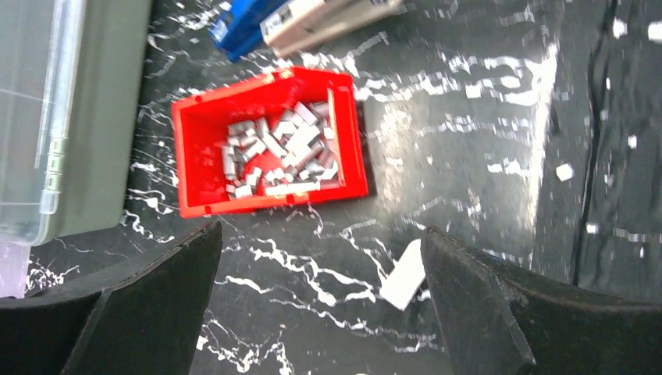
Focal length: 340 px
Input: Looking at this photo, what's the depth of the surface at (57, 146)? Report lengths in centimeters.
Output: Around 35.7 cm
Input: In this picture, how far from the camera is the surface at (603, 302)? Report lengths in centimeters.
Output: Around 6.7 cm
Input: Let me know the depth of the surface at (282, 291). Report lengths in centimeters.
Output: Around 38.0 cm
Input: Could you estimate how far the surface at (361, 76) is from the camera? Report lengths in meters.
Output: Around 0.358 m
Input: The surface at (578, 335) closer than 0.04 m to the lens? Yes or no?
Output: No
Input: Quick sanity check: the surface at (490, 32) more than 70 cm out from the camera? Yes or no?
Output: No
